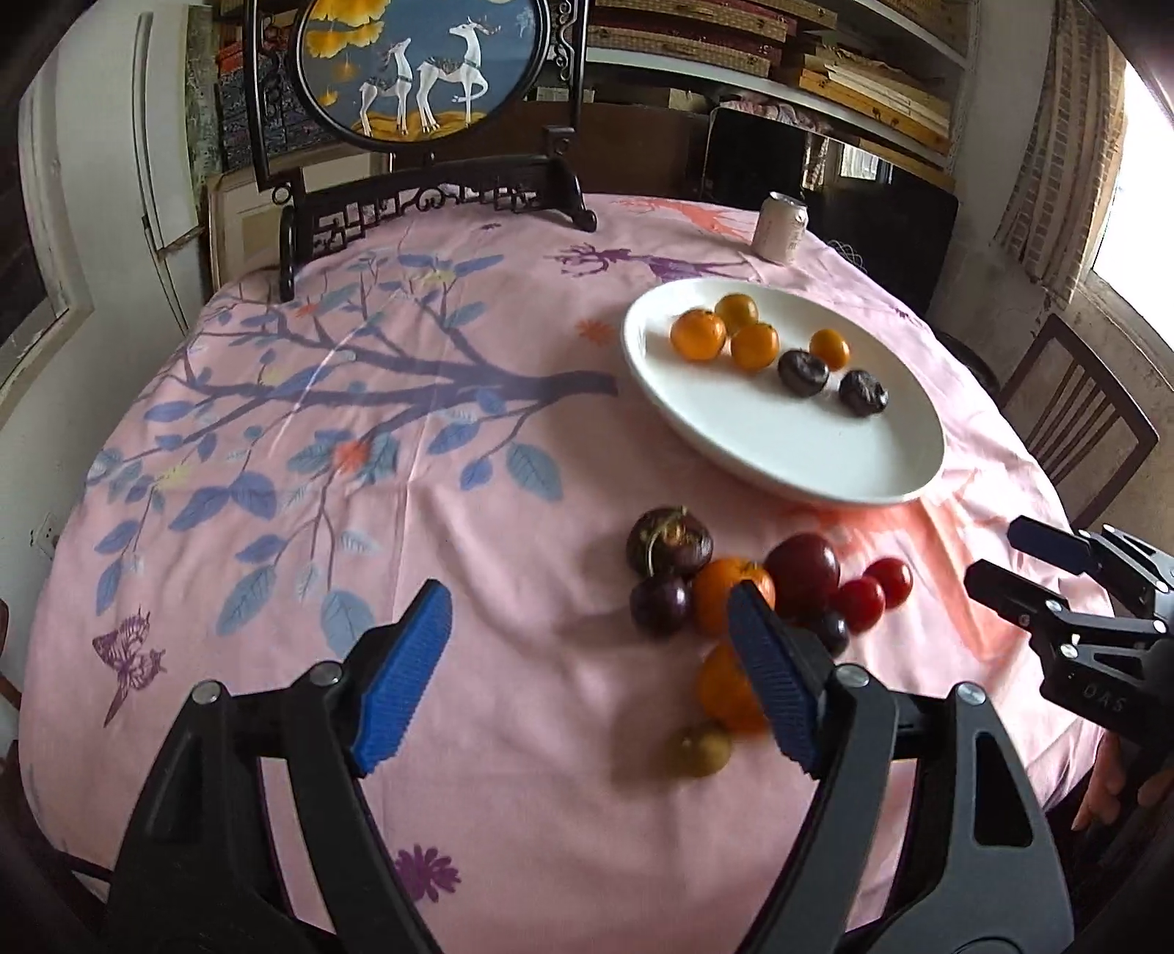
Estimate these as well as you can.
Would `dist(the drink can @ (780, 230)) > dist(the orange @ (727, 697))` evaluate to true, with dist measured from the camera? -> Yes
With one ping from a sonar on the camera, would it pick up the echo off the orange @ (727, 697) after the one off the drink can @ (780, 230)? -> No
